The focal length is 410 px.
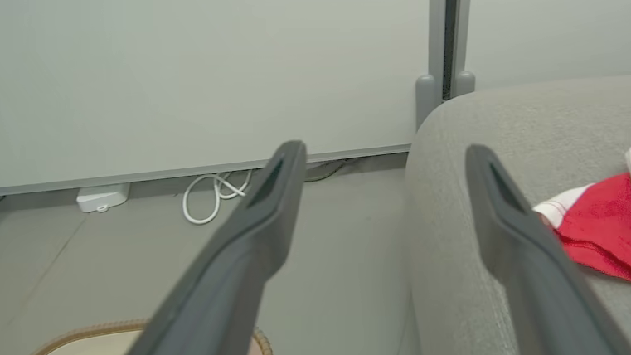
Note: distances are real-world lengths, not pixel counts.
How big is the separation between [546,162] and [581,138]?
5.3cm

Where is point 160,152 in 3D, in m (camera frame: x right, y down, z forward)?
(-0.307, -0.054, 0.876)

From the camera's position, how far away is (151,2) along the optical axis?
68.5cm

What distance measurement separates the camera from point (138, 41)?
2.391ft

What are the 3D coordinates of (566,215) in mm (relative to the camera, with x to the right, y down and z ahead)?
(173, 28, 260)

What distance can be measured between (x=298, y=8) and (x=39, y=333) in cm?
66.5

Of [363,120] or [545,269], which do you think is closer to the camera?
[545,269]

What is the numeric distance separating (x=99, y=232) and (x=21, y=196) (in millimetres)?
282

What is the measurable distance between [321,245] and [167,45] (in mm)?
445

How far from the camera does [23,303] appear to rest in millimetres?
788

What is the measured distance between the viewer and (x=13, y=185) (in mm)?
939

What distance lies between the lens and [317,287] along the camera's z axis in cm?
70.8

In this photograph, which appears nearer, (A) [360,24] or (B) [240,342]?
(B) [240,342]

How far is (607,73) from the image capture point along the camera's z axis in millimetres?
718

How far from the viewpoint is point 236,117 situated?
81.8cm

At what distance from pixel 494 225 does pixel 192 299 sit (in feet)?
0.184

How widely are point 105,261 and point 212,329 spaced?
0.859m

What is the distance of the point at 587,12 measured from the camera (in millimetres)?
645

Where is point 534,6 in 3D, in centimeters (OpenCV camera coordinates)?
(38.9, -30.6, 64.6)

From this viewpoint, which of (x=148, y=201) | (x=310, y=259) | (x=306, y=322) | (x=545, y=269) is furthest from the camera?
(x=148, y=201)

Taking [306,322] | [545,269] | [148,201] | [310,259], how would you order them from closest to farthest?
[545,269]
[306,322]
[310,259]
[148,201]

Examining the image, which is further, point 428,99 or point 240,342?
point 428,99

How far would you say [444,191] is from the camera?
0.376 metres
